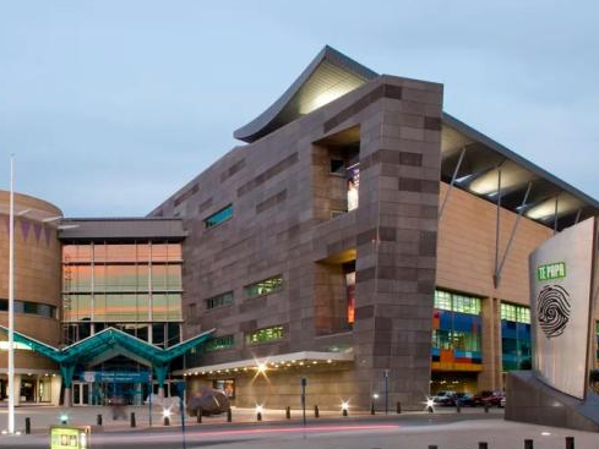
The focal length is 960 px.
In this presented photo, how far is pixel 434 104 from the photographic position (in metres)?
72.7

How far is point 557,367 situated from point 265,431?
43.9 ft

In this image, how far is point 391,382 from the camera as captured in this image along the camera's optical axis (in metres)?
71.0

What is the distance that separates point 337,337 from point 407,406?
8.53 metres

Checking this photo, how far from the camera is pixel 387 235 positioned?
71080 mm

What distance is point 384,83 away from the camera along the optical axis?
71.1 m

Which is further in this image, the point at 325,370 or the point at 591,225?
the point at 325,370

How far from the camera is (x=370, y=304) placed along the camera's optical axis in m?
71.1

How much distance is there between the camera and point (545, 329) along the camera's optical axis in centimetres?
4276

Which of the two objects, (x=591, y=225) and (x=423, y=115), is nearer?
(x=591, y=225)

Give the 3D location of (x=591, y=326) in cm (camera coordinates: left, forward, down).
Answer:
(-1217, 4151, 426)

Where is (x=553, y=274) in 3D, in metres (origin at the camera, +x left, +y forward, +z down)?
(-10.89, 42.55, 2.16)

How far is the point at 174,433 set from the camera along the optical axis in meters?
44.4

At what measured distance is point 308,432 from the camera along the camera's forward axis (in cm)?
4249

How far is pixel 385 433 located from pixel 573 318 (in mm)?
9248

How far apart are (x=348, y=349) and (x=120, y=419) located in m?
19.2

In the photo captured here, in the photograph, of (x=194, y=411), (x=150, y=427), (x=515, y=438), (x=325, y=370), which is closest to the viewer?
(x=515, y=438)

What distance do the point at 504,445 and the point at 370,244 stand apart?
37915 millimetres

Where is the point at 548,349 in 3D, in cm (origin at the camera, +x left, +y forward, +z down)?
(-1077, 4291, 543)

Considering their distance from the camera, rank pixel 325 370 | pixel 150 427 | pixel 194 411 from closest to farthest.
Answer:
pixel 150 427, pixel 194 411, pixel 325 370

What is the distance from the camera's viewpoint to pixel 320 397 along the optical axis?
78560 millimetres

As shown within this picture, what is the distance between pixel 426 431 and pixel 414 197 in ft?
105

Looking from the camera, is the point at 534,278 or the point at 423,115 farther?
the point at 423,115
